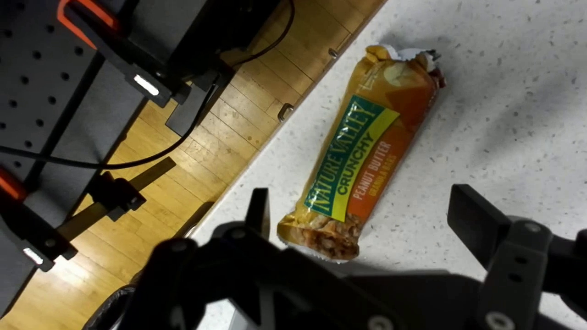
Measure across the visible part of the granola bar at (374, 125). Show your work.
Physical span: about 12.2 cm
Endpoints: (311, 250), (413, 48)
Span in the image = sqrt((413 - 311)^2 + (250 - 48)^2) = 226 px
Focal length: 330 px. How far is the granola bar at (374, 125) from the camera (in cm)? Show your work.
Distance = focal length * physical span / span in the image = 330 * 12.2 / 226 = 17.8 cm
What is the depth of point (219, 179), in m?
1.192
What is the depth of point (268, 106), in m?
1.087
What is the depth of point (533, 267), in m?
0.086
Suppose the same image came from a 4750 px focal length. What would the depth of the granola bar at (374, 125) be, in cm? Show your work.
Distance = focal length * physical span / span in the image = 4750 * 12.2 / 226 = 256.4 cm
